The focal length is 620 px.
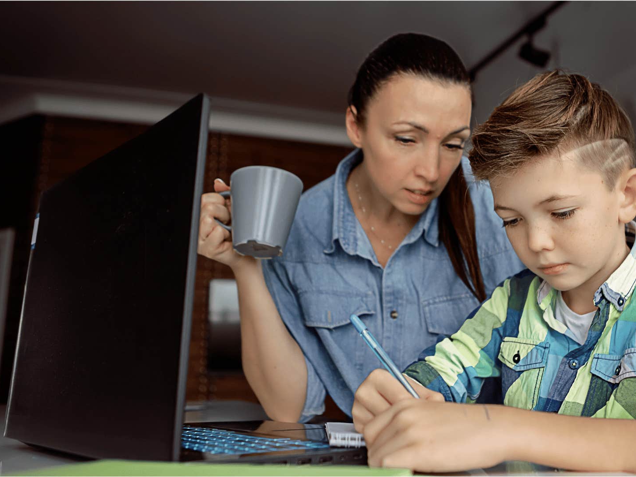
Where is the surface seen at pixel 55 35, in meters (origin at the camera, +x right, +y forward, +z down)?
(-1.52, 3.66, -1.18)

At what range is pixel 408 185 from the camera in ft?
4.06

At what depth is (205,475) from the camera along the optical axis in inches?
17.9

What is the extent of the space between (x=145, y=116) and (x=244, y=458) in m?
4.23

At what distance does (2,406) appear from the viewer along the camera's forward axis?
1672mm

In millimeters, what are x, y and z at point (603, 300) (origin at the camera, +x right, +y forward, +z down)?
(365, 777, 79)

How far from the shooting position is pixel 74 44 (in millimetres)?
3766

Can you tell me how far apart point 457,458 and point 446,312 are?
821 millimetres

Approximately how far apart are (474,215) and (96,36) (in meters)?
3.05

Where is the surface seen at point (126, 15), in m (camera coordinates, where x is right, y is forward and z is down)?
(-1.04, 3.44, -1.22)

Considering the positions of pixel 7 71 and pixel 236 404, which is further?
pixel 7 71

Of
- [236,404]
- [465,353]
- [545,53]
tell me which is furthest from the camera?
[545,53]

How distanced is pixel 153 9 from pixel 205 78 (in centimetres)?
90

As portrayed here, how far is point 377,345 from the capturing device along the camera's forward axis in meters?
0.72

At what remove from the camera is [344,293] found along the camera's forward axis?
1336 millimetres

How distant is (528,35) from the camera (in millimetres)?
3428

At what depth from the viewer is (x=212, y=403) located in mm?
1787

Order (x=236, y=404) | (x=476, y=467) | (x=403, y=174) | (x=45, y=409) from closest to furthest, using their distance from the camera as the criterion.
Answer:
1. (x=476, y=467)
2. (x=45, y=409)
3. (x=403, y=174)
4. (x=236, y=404)

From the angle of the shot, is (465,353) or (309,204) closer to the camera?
(465,353)

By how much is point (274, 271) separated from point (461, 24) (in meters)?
2.67

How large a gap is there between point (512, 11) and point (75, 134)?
2.94 m

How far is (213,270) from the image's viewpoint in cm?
432

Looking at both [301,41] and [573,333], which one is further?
[301,41]
